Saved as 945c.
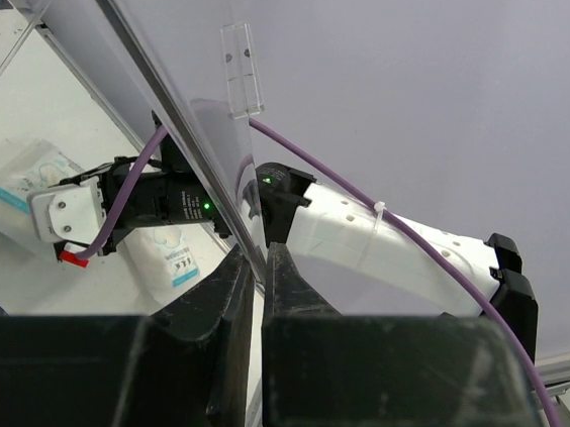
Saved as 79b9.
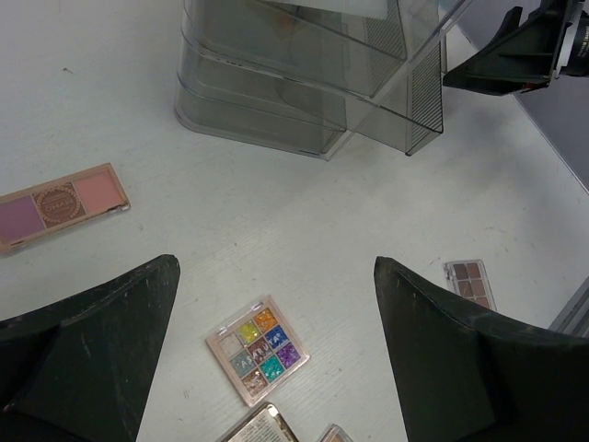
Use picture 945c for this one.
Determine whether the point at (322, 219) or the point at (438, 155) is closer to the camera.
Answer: point at (322, 219)
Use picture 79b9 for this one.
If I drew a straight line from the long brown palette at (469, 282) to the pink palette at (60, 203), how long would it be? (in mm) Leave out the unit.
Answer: 442
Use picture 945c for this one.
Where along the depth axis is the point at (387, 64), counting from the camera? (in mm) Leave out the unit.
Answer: 545
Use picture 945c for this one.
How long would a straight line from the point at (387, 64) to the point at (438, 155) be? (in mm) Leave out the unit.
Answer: 156
